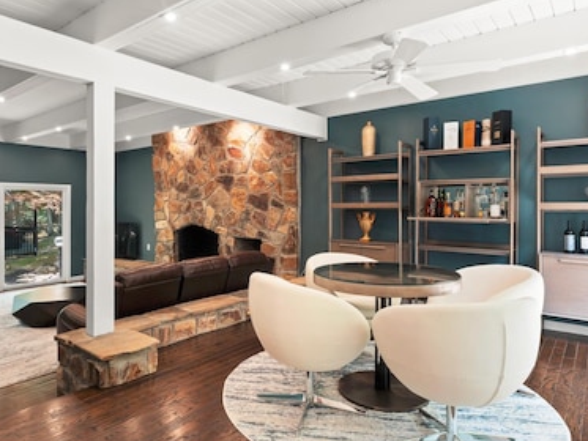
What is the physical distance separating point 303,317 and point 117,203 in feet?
25.9

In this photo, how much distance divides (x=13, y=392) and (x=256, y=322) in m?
2.13

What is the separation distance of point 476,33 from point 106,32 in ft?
10.2

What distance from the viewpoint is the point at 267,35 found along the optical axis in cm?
389

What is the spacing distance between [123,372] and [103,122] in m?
1.90

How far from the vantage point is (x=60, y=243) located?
332 inches

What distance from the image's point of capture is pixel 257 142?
645cm

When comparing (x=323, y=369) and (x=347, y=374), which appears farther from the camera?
(x=347, y=374)

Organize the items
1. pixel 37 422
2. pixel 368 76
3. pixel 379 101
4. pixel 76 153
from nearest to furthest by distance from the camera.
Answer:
pixel 37 422 → pixel 368 76 → pixel 379 101 → pixel 76 153

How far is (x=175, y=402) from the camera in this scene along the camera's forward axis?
2784mm

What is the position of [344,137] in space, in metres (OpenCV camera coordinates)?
(0.65, -1.12, 6.07)

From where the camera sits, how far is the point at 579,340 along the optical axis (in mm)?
4436

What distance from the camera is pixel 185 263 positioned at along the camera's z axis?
14.4ft

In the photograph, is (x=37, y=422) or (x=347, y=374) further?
(x=347, y=374)

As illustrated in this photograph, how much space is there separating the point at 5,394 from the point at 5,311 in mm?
3233

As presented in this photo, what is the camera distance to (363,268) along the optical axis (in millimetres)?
3277

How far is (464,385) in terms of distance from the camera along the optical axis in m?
2.09

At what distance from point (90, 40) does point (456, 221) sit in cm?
390

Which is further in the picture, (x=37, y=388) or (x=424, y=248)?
(x=424, y=248)

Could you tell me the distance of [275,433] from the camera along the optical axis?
2.45m

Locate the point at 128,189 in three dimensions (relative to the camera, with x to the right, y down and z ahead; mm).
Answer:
(-3518, -647, 8970)

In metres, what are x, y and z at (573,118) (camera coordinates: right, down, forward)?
(2.73, -1.01, 4.66)

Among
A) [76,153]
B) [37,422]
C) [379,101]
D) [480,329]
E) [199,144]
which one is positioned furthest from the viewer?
[76,153]
